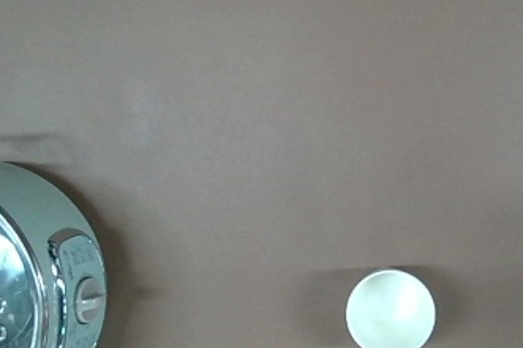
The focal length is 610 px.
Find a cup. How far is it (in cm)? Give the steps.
Location: (392, 307)
Edge pixels: (346, 313), (435, 313)
Size in pixels = 435 - 346 = 89 px
True size ~ 7.8 cm
Depth = focal length * true size / size in pixels = 610 * 7.8 / 89 = 53.5 cm
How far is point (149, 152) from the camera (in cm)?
61.6
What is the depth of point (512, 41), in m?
0.606
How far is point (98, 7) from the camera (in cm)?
61.3
